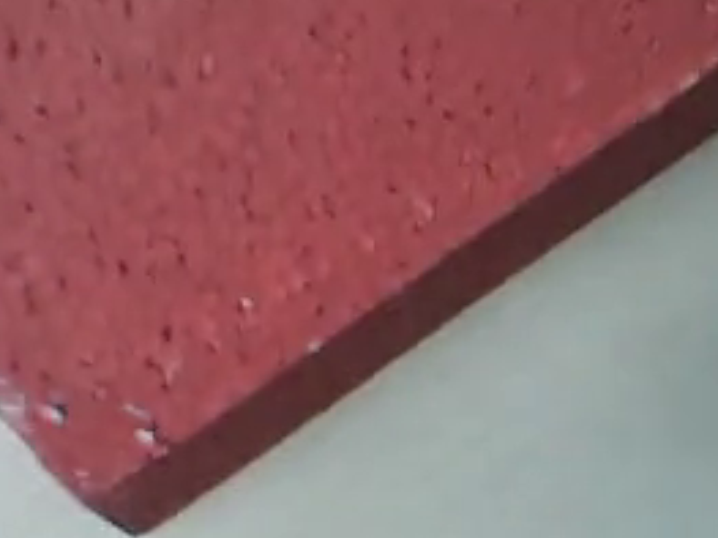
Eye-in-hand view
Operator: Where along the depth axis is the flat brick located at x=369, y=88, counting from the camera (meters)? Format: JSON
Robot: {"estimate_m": 0.188}
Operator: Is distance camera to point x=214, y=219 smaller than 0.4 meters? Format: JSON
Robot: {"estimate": true}
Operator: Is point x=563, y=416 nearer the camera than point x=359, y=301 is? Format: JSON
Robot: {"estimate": false}
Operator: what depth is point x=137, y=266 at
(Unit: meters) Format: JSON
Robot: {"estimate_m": 0.181}
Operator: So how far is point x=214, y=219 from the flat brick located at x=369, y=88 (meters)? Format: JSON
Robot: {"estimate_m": 0.028}
